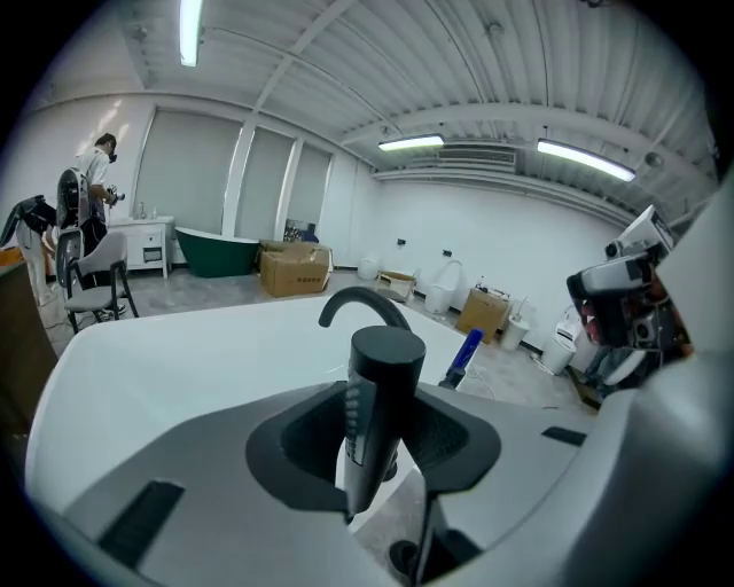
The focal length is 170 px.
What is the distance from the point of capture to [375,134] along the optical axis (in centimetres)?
231.7

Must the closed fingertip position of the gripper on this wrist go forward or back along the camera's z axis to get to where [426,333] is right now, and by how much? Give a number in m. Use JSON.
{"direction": "forward", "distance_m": 0.835}

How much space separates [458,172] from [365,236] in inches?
109.72

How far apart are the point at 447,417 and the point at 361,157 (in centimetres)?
455.1

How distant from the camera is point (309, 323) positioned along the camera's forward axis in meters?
0.81

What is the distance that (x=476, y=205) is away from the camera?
2.85 m

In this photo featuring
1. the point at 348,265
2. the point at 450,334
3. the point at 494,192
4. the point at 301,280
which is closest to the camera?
the point at 450,334

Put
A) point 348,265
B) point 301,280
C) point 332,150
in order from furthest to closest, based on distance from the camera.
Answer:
point 348,265 > point 332,150 > point 301,280

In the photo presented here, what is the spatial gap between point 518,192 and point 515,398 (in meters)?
3.21

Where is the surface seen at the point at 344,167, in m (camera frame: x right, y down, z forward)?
(-0.584, -2.913, 3.461)

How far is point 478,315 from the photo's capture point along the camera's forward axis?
2279mm

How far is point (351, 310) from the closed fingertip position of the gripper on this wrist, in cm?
95.0

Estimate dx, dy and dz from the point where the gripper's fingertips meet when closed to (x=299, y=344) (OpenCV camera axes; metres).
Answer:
(-0.347, 0.190, 0.681)

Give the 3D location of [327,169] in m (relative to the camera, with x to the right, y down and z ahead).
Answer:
(-0.919, -2.709, 3.221)

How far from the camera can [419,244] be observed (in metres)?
3.76

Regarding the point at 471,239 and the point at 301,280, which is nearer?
the point at 301,280

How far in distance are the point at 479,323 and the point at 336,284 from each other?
250.4cm

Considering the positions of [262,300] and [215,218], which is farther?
[215,218]

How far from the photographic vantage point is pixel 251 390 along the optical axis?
24.30 inches

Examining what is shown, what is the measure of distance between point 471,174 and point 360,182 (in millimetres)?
2580

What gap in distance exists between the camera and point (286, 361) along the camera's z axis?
0.75 metres

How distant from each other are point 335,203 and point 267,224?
1.57m

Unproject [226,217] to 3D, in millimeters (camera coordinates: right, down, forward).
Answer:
(-2441, -1317, 2320)

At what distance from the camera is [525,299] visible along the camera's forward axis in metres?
2.35

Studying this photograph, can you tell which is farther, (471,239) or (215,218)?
(471,239)

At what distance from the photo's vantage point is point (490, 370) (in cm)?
159.0

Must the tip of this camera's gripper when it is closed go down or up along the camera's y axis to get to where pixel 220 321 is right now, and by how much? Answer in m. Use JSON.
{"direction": "down", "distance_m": 0.045}
